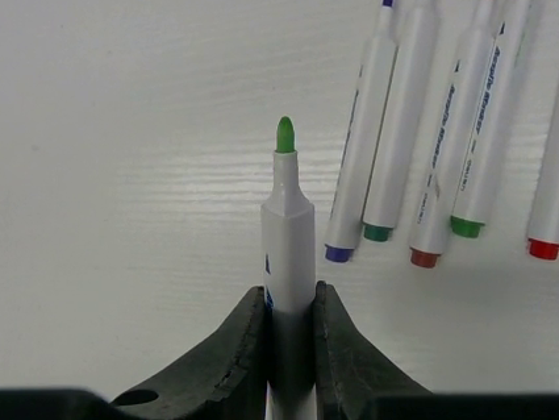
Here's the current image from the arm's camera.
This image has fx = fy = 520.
What's the depth to the uncapped green-tipped pen at pixel [287, 215]? Answer in a sentence. The camera is 11.7 centimeters from the uncapped green-tipped pen at pixel [287, 215].
What distance separates point [94, 52] from the uncapped green-tipped pen at pixel [287, 215]? Tell me briefly. Looks like 19.5 centimeters.
camera to point [26, 190] distance pls
Answer in a sentence. The depth is 28.6 centimeters.
How much distance separates the camera from point [308, 294]? Tell me briefly. Somewhere near 12.5 centimeters.
